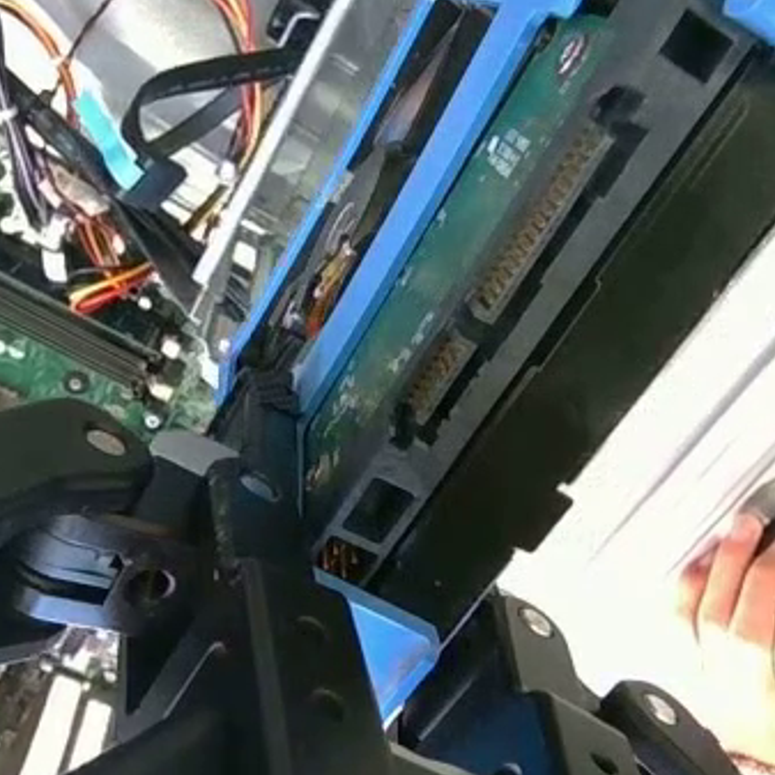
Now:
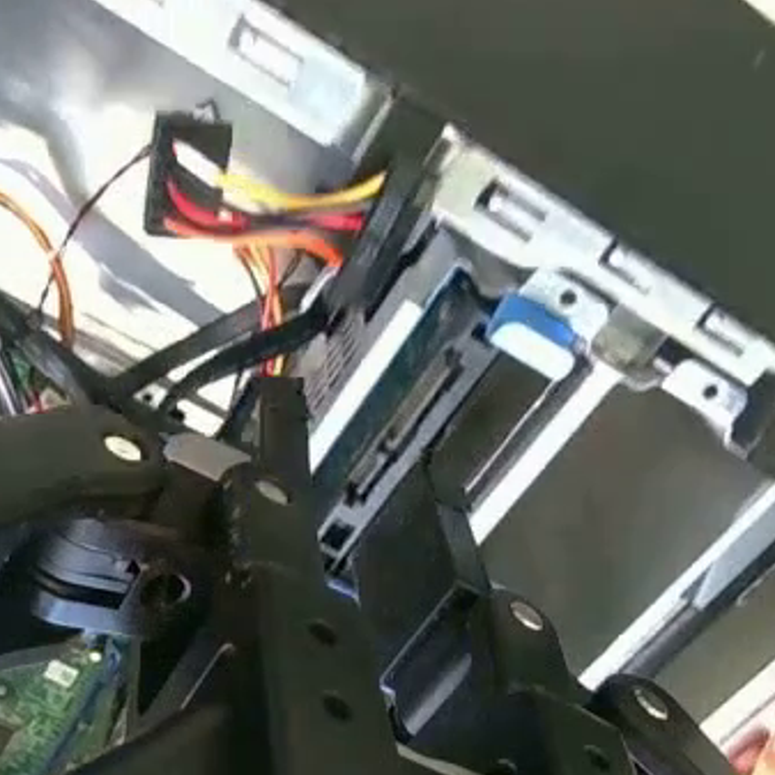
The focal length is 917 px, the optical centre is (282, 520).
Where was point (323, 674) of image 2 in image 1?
on the gripper
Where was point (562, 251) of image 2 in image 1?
out of view
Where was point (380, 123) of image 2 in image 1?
out of view
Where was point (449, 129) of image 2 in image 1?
out of view
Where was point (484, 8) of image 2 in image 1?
out of view
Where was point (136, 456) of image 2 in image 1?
on the gripper
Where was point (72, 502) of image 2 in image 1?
on the gripper
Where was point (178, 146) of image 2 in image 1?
out of view
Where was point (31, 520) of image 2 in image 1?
on the gripper
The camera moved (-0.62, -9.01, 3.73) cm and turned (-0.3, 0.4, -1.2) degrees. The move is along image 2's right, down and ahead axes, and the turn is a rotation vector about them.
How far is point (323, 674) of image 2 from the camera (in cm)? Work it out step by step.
Match in image 1: it moves with the camera, so can't triangulate
Estimated depth ≈ 8.4 cm
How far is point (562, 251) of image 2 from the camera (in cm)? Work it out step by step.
Match in image 1: out of view, so can't triangulate
Estimated depth ≈ 15.4 cm
